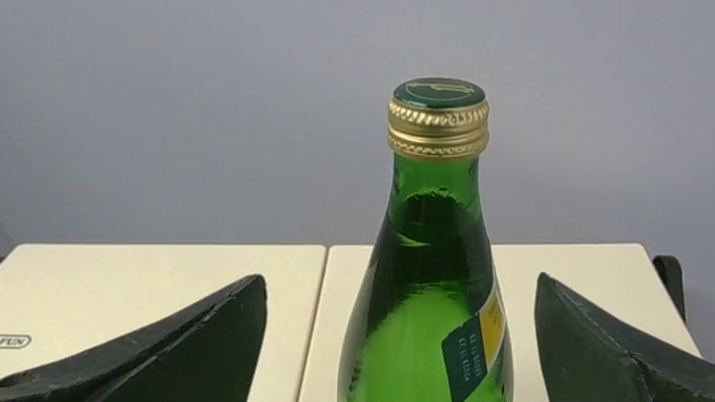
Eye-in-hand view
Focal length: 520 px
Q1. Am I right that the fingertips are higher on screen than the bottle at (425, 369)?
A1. Yes

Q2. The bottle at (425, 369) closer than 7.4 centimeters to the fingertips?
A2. Yes

